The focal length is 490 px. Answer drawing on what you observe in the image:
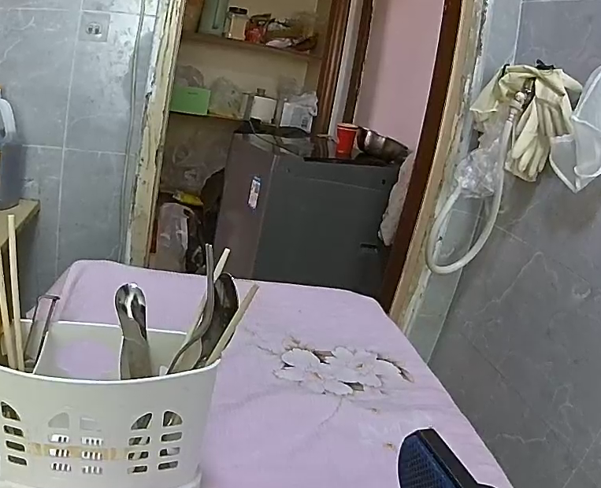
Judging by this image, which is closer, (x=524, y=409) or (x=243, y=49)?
(x=524, y=409)

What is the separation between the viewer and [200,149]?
215.8cm

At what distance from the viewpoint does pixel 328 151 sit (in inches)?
62.41

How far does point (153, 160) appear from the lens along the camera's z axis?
98.8 cm

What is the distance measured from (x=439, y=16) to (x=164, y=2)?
1021mm

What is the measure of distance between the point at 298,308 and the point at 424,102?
3.771 feet

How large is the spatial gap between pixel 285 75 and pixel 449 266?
59.82 inches

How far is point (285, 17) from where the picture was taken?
7.318 ft

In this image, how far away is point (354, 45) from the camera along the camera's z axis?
2121 mm

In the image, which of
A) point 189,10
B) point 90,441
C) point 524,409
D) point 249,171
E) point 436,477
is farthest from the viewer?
point 189,10

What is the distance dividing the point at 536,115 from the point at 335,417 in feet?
2.682

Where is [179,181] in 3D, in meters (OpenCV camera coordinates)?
(-0.535, -0.287, 2.135)

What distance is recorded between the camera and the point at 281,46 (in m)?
2.210

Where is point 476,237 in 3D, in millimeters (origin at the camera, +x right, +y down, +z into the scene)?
(448, -24, 1173)

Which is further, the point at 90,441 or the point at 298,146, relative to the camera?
the point at 298,146

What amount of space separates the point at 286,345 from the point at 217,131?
172.4cm

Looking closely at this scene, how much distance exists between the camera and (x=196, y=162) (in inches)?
84.90

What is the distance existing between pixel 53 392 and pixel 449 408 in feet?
1.544

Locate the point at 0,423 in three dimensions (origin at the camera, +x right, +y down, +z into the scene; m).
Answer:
(-0.190, 0.115, 0.253)

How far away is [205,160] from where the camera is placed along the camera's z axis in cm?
216.9

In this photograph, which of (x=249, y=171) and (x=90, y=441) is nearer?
(x=90, y=441)

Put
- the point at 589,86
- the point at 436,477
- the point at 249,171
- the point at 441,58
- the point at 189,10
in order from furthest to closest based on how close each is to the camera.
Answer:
the point at 189,10
the point at 249,171
the point at 441,58
the point at 589,86
the point at 436,477

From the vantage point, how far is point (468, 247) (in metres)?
1.209
